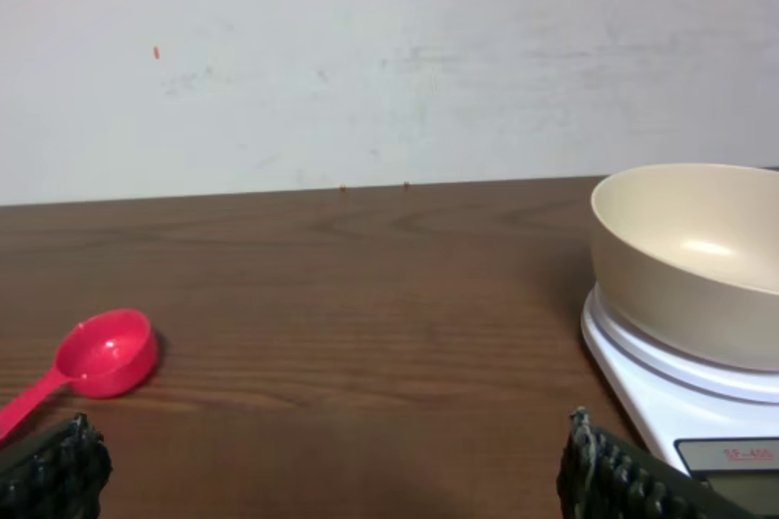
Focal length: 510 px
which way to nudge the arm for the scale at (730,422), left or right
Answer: right
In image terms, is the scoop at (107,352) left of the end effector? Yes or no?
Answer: yes
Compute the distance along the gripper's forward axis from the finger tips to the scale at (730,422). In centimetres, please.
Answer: 13.3 cm
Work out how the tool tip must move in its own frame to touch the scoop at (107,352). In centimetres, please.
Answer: 16.4 cm to the left, then 13.6 cm down, then 22.8 cm forward
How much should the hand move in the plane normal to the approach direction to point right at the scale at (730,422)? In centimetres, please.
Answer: 21.0 cm to the right, then 11.4 cm down
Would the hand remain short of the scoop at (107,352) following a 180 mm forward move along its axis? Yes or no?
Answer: yes
